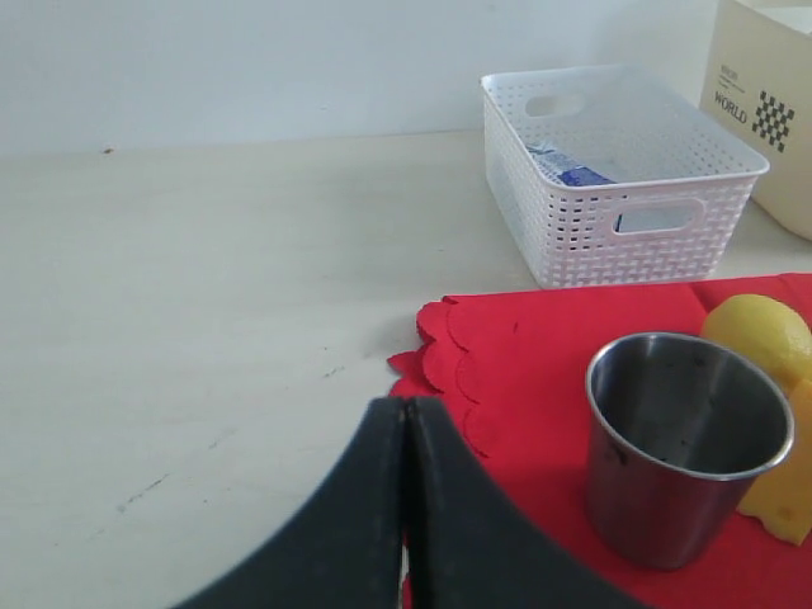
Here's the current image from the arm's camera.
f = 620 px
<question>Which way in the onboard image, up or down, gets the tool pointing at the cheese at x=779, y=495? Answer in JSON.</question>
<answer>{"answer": "down"}</answer>
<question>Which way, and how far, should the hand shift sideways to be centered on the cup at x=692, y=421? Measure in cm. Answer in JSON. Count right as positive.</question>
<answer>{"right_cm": 13}</answer>
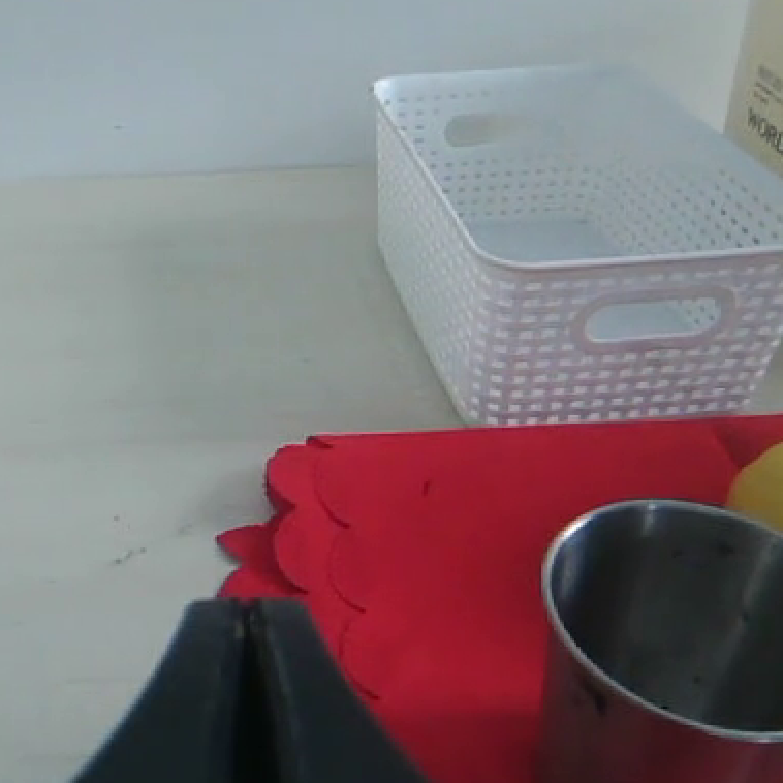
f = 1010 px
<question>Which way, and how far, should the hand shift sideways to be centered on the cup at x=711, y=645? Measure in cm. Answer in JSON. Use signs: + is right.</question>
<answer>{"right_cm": 13}</answer>
